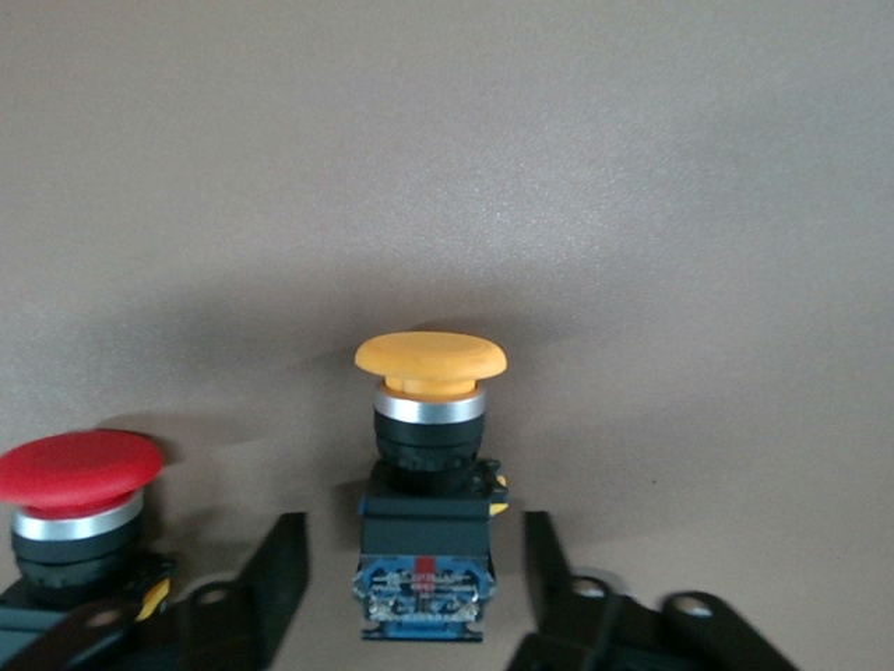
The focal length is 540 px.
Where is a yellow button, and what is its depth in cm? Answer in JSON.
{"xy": [439, 364], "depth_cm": 14.3}
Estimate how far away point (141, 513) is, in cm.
15.3
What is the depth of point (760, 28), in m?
0.154
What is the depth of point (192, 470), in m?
0.164
